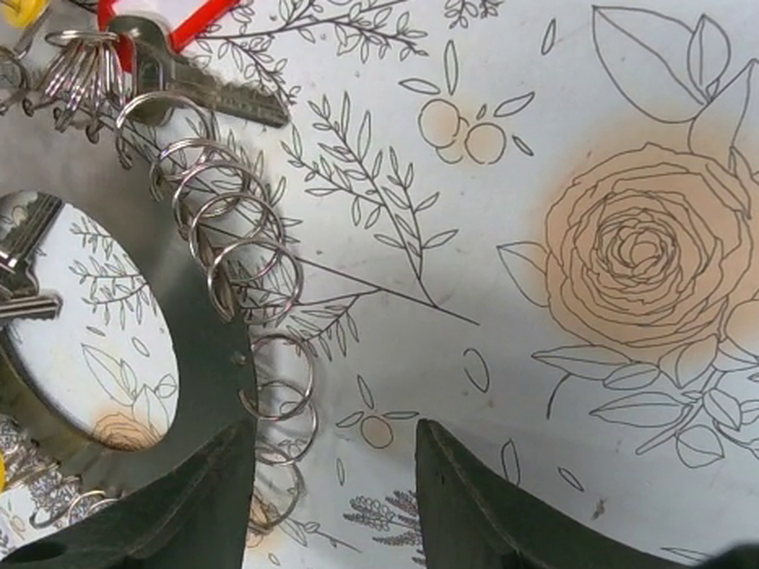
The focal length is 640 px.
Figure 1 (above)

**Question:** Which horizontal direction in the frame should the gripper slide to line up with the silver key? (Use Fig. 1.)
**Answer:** left

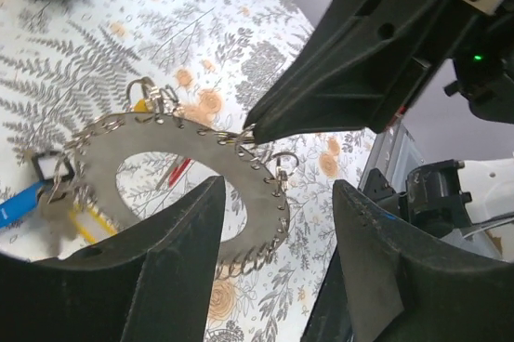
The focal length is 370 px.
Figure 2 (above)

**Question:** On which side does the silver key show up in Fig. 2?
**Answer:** left

